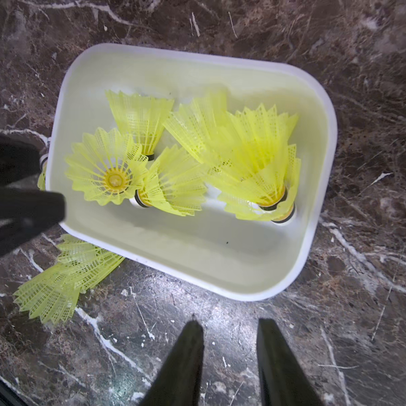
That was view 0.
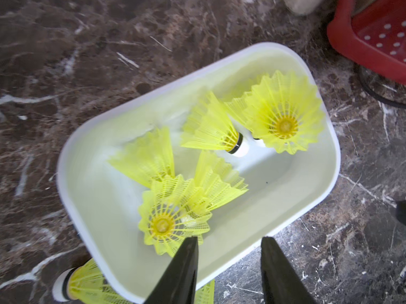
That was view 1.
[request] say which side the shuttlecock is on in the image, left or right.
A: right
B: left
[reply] A
